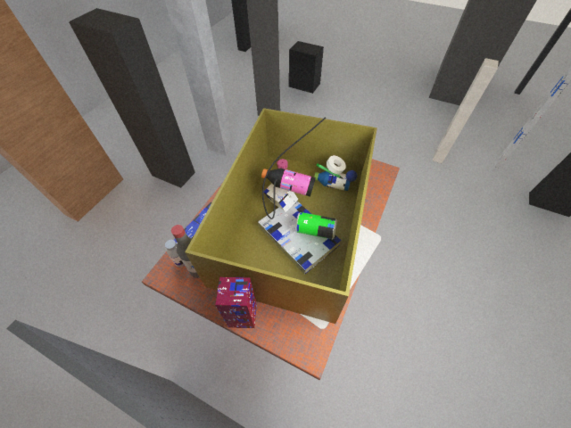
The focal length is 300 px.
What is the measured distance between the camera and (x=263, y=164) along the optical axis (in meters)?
1.197

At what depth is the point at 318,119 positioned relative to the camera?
3.360 feet

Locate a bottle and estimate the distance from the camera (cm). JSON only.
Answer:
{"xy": [333, 180], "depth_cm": 108.0}

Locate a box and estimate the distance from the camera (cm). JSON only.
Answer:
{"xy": [236, 302], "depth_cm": 67.9}

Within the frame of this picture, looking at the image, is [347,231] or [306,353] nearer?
[306,353]

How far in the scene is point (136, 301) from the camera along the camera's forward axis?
64.16 inches

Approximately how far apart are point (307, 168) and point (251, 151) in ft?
0.882

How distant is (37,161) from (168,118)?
28.10 inches

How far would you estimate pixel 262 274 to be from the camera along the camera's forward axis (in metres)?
0.696

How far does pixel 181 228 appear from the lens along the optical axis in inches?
29.57

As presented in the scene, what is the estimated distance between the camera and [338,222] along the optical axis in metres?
1.033

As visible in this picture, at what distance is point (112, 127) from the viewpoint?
2492 mm

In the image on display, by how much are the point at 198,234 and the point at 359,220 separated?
41.5 centimetres

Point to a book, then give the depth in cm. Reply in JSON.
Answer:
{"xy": [295, 242], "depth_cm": 95.0}

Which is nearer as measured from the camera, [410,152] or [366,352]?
[366,352]

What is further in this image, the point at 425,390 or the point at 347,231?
the point at 425,390

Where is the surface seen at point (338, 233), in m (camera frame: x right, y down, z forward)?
(0.180, 0.065, 1.008)

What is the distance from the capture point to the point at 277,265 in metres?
0.940

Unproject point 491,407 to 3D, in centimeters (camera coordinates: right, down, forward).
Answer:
(92.6, 86.9, 134.0)

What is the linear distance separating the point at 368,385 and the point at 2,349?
1.816 m
